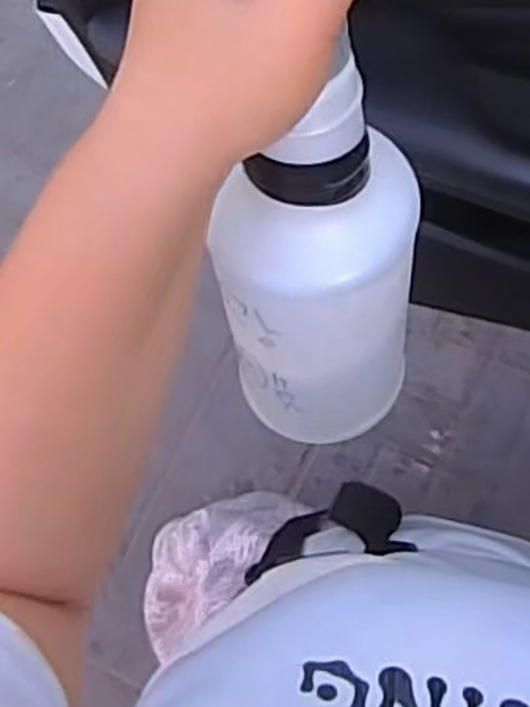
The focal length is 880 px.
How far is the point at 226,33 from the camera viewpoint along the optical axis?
21.9cm

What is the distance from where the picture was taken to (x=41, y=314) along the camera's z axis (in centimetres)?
26.5

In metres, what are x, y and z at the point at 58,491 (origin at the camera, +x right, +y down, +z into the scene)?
(-0.068, 0.045, 0.303)

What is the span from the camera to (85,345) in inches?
10.80

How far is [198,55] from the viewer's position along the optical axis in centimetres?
22.5

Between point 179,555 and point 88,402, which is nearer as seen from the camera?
point 88,402

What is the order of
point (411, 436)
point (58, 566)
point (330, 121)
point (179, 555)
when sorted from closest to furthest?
point (330, 121) → point (58, 566) → point (179, 555) → point (411, 436)

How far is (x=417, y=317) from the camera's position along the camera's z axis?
1277 mm

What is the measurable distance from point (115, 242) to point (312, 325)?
0.106 m

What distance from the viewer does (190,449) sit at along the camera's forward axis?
141.8cm

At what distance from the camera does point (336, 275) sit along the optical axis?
32.1 centimetres

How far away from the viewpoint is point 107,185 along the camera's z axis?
248mm

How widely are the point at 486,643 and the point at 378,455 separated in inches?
42.05

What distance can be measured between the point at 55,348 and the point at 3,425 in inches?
1.20

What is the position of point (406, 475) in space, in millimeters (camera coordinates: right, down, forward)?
(219, 187, 1343)

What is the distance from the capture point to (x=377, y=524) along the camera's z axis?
19.80 inches

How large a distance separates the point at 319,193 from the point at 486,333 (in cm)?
112.5

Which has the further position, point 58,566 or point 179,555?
point 179,555

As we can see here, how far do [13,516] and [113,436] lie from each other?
40 millimetres

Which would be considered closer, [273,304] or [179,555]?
[273,304]

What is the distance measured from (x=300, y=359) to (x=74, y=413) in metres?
0.111

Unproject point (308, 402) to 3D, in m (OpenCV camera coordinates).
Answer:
(0.020, 0.022, 0.407)

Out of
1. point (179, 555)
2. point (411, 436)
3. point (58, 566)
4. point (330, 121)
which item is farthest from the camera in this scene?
point (411, 436)
